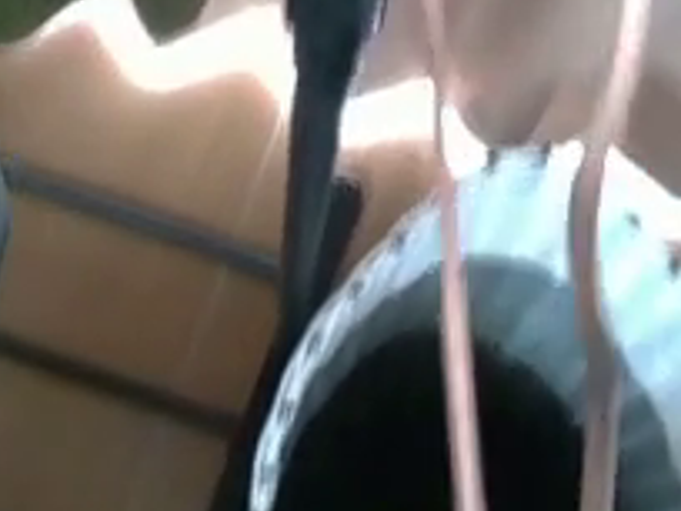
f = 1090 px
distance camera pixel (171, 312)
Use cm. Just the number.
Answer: 105.7
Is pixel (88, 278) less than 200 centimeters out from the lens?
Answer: yes
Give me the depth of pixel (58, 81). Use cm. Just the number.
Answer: 107.8
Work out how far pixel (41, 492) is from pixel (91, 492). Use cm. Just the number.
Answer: 4.7
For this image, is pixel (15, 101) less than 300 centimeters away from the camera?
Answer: yes
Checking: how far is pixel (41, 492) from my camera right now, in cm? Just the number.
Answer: 102.3
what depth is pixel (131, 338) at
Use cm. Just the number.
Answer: 105.0
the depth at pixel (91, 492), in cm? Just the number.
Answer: 102.7
